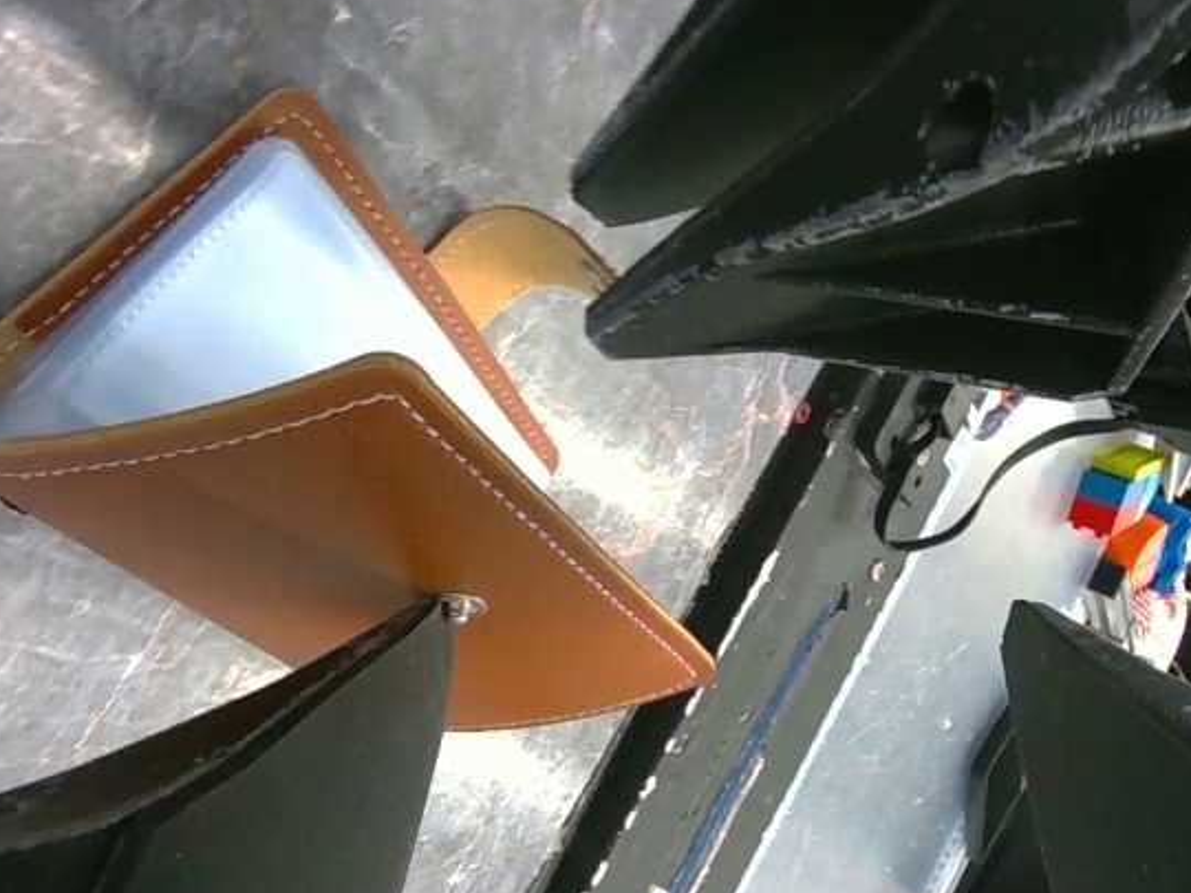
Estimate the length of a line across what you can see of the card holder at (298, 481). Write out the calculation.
Real size: about 9.7 cm
Edges: (255, 642), (503, 210)
Size in the image = sqrt((503 - 255)^2 + (642 - 210)^2) = 498 px
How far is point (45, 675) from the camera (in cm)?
15.9
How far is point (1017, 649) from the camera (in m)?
0.141
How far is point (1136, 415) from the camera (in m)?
0.354
